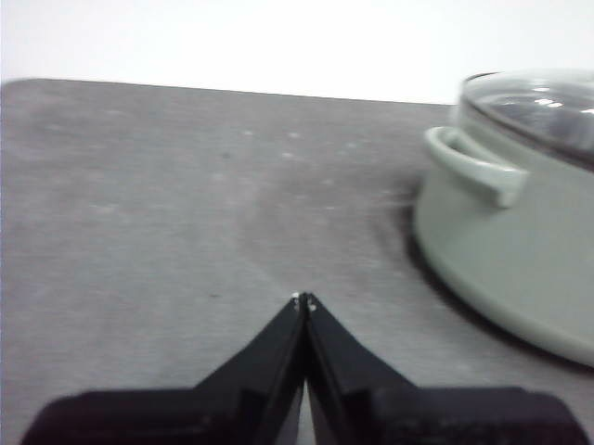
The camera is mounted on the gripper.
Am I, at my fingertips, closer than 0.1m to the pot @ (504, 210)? No.
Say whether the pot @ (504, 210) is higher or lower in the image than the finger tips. Higher.
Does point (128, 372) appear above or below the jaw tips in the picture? Below.
